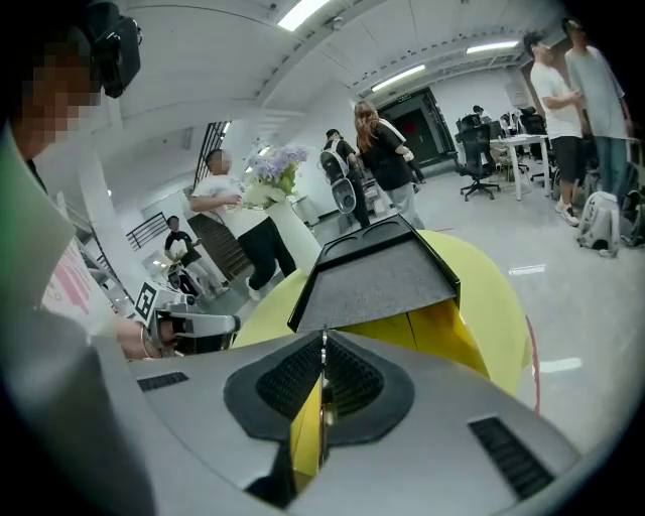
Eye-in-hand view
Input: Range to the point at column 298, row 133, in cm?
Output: 318.3cm.
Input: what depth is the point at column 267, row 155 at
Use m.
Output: 0.337m.
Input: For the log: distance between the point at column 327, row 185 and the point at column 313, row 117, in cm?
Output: 169.7cm.
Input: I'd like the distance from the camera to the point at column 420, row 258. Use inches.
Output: 7.5in.
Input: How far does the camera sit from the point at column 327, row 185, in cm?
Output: 374.1cm.
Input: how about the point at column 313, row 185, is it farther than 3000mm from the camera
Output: Yep.
